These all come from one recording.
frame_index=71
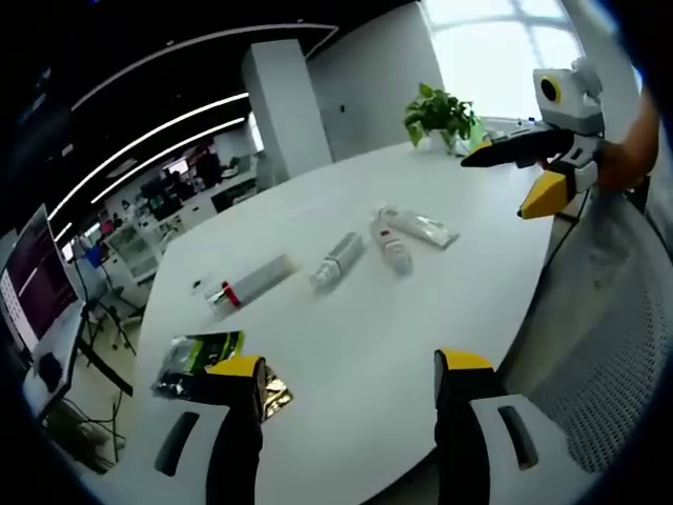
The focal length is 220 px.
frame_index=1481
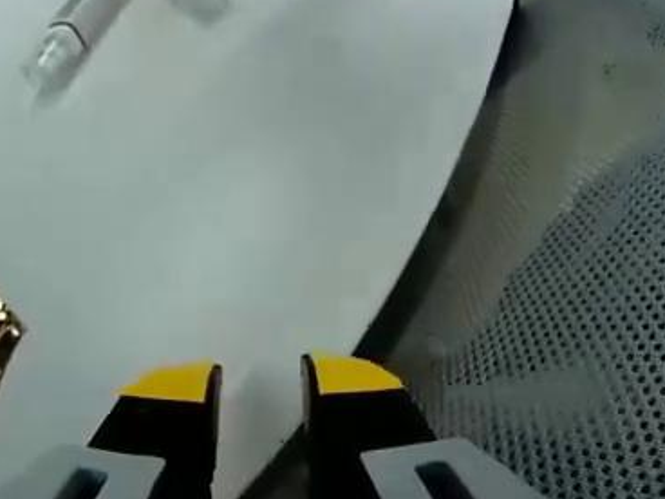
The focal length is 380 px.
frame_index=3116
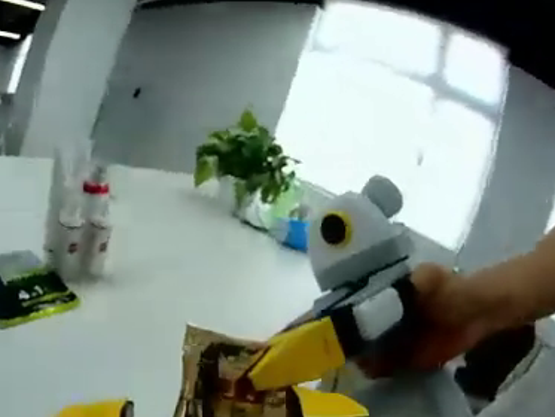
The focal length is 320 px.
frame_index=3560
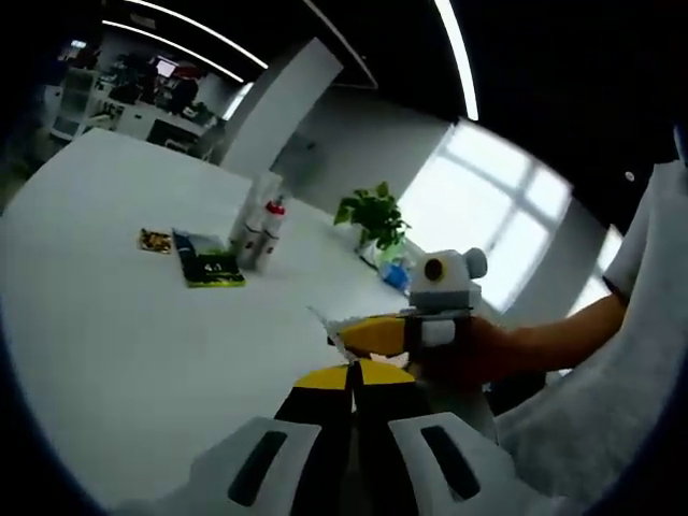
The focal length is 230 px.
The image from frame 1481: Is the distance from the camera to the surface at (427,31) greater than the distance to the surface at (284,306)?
Yes.
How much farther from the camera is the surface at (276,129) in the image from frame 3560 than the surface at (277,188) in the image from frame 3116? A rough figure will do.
1286 mm.
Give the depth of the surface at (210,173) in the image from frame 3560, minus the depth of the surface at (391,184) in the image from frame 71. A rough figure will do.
132 mm.
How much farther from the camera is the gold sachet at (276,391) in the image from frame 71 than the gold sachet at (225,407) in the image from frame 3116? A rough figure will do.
81 mm.
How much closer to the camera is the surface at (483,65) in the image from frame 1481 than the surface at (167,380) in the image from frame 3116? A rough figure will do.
73 mm.
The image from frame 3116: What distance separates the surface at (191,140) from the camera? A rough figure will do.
2931 mm.
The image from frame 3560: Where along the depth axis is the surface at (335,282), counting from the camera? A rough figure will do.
658 mm.
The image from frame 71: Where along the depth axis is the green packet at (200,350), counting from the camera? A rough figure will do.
254 mm.
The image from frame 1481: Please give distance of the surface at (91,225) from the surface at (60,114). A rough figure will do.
90 mm.
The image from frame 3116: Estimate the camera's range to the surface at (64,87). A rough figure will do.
2196 mm.
